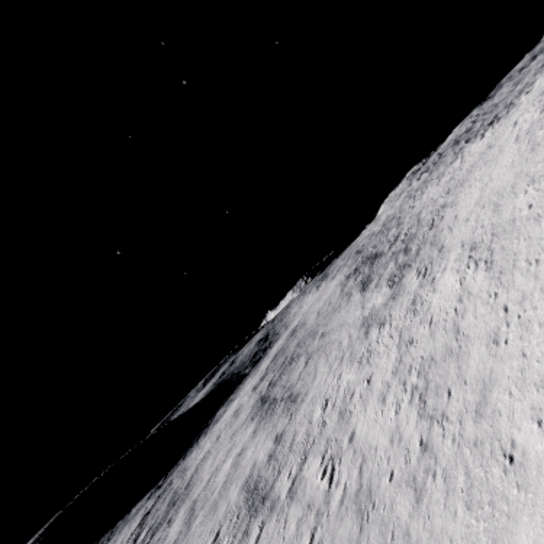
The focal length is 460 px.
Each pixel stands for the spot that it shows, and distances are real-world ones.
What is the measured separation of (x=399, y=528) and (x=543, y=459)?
17.2 feet

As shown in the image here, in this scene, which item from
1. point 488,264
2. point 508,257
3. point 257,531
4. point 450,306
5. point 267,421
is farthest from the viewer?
point 267,421

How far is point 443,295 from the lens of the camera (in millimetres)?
19592

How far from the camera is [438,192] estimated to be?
134 feet

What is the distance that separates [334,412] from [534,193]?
1409 centimetres

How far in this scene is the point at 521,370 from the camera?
35.9 ft

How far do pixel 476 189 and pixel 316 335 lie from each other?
22476mm

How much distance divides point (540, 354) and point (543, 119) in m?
16.1

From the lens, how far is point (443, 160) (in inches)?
2475

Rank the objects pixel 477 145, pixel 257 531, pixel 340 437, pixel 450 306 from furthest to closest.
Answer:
pixel 477 145 > pixel 257 531 > pixel 340 437 > pixel 450 306

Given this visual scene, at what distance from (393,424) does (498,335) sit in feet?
17.9

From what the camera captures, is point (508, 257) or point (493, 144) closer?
point (508, 257)

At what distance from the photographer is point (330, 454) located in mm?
20944

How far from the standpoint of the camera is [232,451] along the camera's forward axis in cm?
4028

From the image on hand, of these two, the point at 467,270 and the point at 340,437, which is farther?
the point at 340,437

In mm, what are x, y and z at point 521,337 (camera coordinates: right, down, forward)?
(6480, 1645, 11758)

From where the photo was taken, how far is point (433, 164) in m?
72.7

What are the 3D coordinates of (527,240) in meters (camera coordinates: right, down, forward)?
(8.40, -1.08, 14.58)

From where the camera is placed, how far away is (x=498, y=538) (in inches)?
354

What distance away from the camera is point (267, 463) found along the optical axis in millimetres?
29273

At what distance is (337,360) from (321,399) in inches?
138

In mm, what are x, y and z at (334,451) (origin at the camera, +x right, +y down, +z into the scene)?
(2793, 7610, 20690)

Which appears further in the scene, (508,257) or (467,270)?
(467,270)
